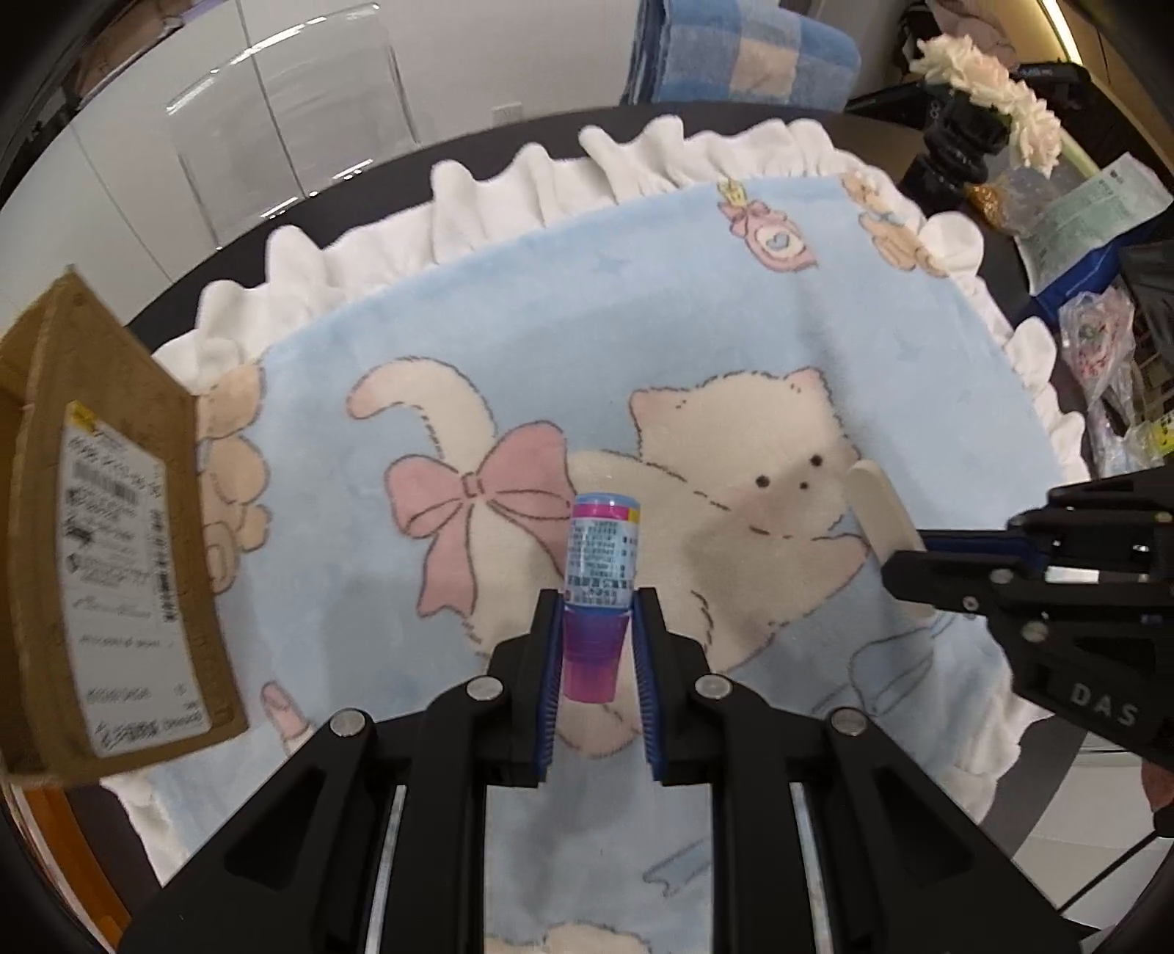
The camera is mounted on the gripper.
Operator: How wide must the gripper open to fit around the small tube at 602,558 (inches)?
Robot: 0.7 inches
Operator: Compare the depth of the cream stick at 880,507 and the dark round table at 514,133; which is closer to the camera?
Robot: The cream stick
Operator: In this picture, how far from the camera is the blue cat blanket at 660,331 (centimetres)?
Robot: 23.0 centimetres
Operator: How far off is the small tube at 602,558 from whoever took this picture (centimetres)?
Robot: 11.6 centimetres
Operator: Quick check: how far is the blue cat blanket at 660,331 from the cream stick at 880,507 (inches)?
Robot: 5.8 inches
